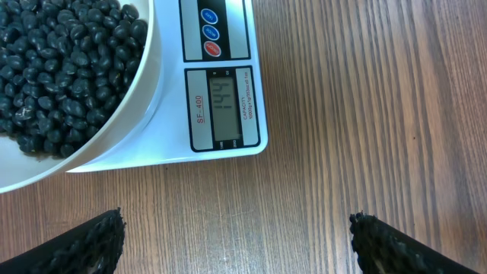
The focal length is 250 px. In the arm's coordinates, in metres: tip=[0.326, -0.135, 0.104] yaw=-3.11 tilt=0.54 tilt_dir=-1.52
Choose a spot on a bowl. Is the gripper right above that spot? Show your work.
Bowl: at (24, 168)
Spot straight below the gripper: (245, 187)
Offset right in the picture ≈ -0.138 m
Offset up in the picture ≈ 0.017 m
Picture right, in the arm's axes = (cos(yaw), sin(yaw)) = (cos(-3.11), sin(-3.11)) = (-1.000, -0.032)
Picture up, in the arm's axes = (-sin(yaw), cos(yaw)) = (0.032, -1.000)
Move = offset right × picture right + offset up × picture up = -0.138 × (-1.000, -0.032) + 0.017 × (0.032, -1.000) = (0.139, -0.013) m
Target = tip + move = (0.326, -0.135) + (0.139, -0.013) = (0.465, -0.148) m
Length of the move = √(0.139² + (-0.013)²) = 0.140 m
Lined up (within 0.02 m)? 0.140 ≥ 0.02, so no
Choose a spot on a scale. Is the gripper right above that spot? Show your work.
Scale: at (203, 124)
Spot straight below the gripper: (245, 187)
Offset right in the picture ≈ -0.033 m
Offset up in the picture ≈ 0.052 m
Picture right, in the arm's axes = (cos(yaw), sin(yaw)) = (cos(-3.11), sin(-3.11)) = (-1.000, -0.032)
Picture up, in the arm's axes = (-sin(yaw), cos(yaw)) = (0.032, -1.000)
Move = offset right × picture right + offset up × picture up = -0.033 × (-1.000, -0.032) + 0.052 × (0.032, -1.000) = (0.035, -0.051) m
Target = tip + move = (0.326, -0.135) + (0.035, -0.051) = (0.361, -0.186) m
Length of the move = √(0.035² + (-0.051)²) = 0.062 m
Lined up (within 0.02 m)? 0.062 ≥ 0.02, so no
